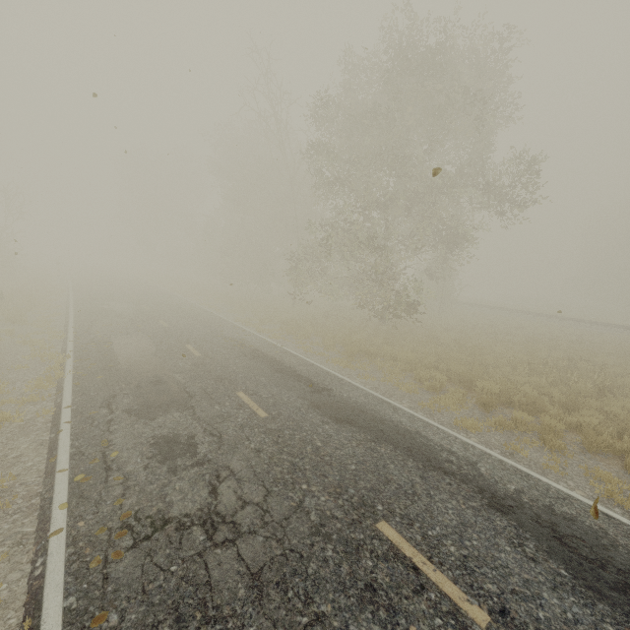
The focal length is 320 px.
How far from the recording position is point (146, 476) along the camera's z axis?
5105 mm

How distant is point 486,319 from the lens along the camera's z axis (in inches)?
1027

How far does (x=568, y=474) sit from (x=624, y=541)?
194cm

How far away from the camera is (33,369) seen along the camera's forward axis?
9539mm

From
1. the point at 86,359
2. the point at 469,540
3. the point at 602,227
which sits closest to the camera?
the point at 469,540

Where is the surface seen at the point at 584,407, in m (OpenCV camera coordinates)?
(7.96, 2.72, 9.31)

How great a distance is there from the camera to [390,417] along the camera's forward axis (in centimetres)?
779

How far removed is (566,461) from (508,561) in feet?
13.3

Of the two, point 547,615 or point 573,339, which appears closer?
point 547,615

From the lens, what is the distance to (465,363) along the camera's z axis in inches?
500

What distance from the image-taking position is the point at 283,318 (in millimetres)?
19734

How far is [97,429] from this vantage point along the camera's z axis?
6.36 m

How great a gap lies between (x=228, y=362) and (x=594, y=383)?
13.7m

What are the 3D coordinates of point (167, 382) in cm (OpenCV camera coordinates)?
(-407, 186, 870)

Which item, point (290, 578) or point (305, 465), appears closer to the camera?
point (290, 578)

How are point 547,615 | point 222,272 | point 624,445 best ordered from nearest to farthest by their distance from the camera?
point 547,615, point 624,445, point 222,272

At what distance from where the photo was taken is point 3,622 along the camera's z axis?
319 cm

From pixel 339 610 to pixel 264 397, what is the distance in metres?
5.25

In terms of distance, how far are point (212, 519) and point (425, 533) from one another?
296 cm

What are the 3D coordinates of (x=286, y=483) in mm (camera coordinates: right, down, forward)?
(-455, 2740, 5113)

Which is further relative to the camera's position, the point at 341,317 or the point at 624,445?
the point at 341,317
